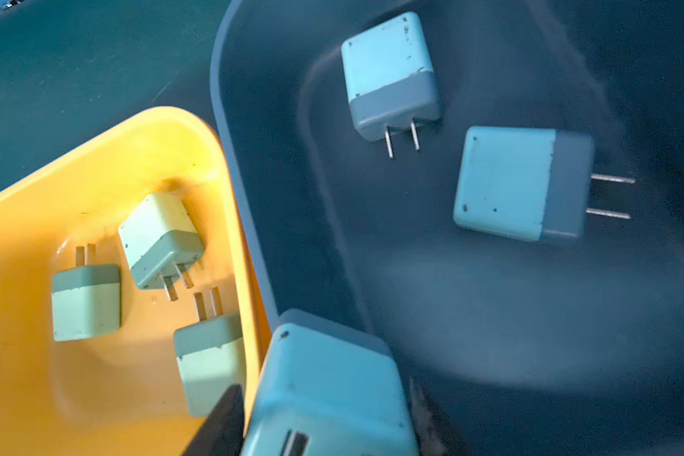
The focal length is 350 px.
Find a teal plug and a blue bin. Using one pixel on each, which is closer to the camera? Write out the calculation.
Teal plug: at (84, 286), depth ≈ 23.5 cm
Blue bin: at (612, 360), depth ≈ 13.9 cm
Compare the depths: 13.9 < 23.5
Closer to the camera: blue bin
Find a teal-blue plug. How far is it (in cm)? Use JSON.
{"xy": [526, 176], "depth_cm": 13.6}
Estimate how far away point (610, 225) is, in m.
0.14
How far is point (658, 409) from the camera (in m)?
0.13
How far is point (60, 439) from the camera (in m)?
0.24
